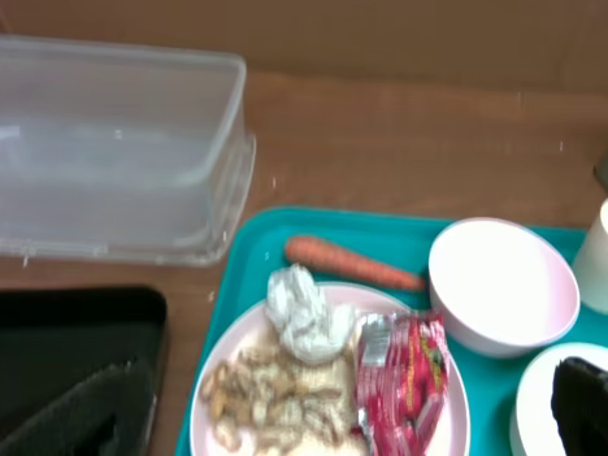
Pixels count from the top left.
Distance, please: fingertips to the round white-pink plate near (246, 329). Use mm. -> About 245 mm.
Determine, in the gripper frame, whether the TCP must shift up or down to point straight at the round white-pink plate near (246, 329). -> Down.
